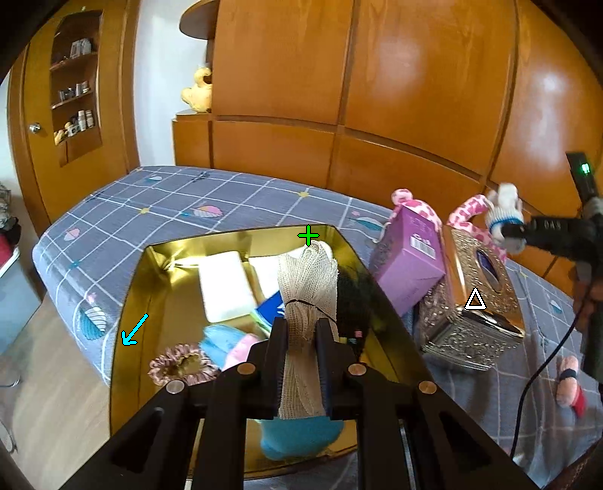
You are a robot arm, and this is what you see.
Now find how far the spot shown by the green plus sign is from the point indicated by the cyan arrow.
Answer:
About 27.9 cm
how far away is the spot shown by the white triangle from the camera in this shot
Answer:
About 17.6 cm
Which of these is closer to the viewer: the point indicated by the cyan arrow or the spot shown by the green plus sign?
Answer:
The point indicated by the cyan arrow
